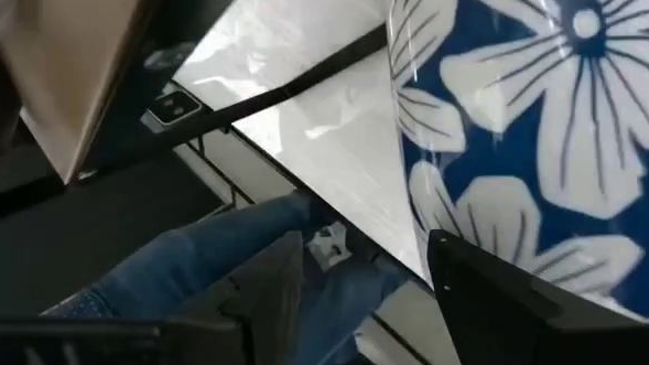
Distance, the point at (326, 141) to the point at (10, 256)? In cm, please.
220.4 cm

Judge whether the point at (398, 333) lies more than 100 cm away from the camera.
Yes

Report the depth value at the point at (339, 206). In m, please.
0.295 m

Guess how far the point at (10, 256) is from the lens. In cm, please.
177.2 cm

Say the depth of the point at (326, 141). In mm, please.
265 mm

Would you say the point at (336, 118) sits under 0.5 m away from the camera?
Yes

